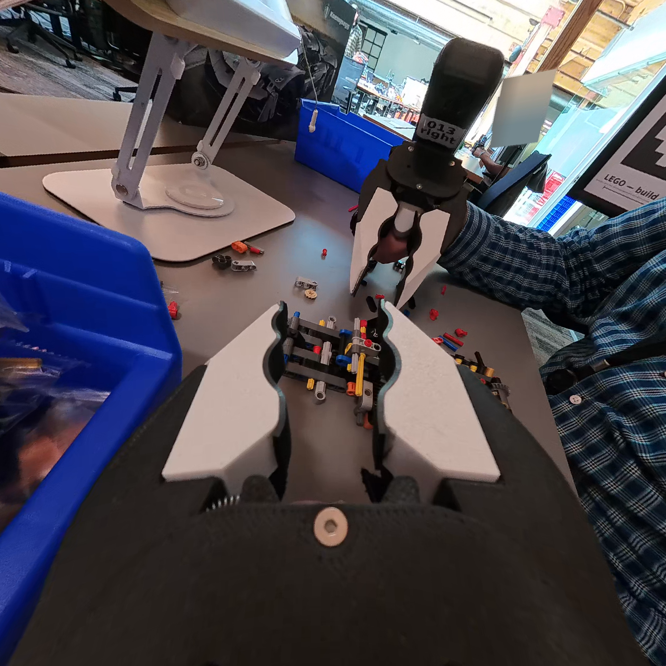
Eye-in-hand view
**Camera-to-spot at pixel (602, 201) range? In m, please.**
0.665 m

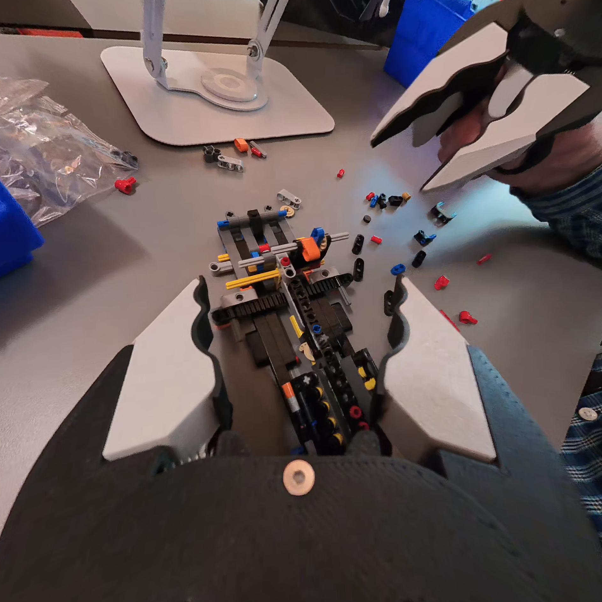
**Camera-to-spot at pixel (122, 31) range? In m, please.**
0.301 m

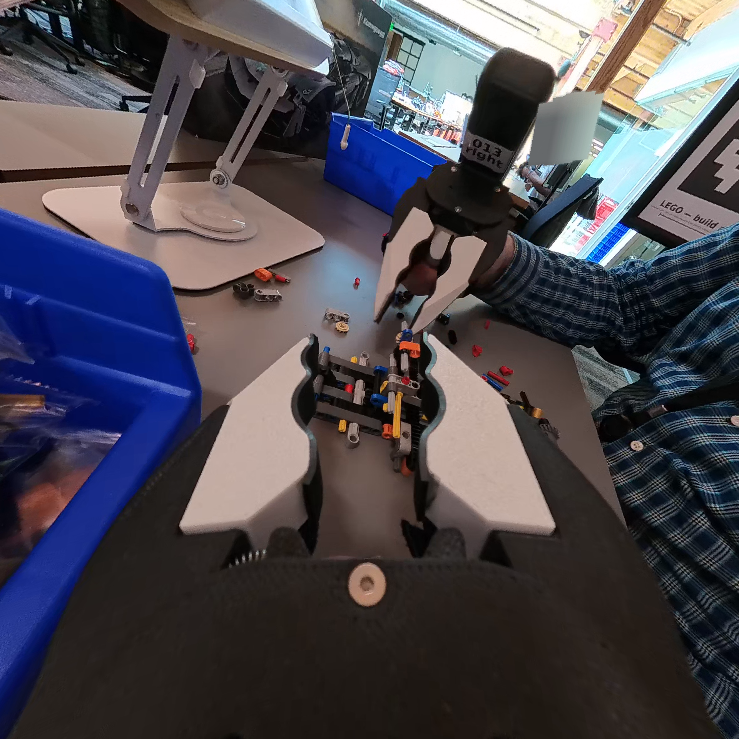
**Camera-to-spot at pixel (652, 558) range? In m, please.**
0.272 m

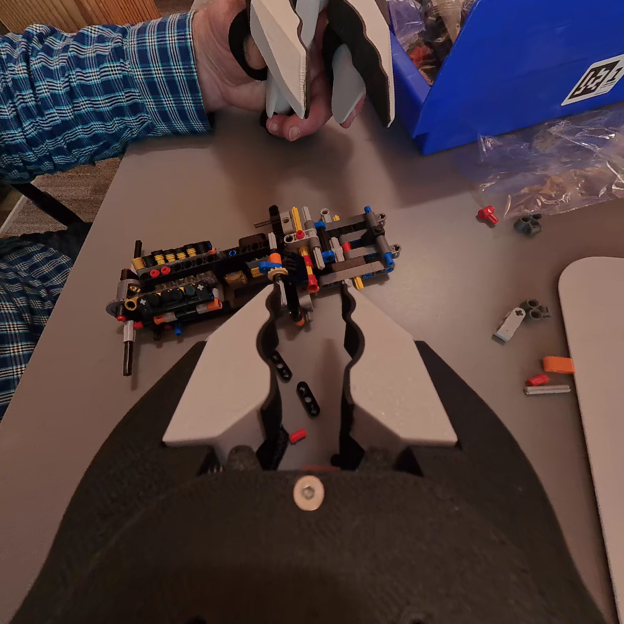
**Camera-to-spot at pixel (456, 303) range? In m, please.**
0.185 m

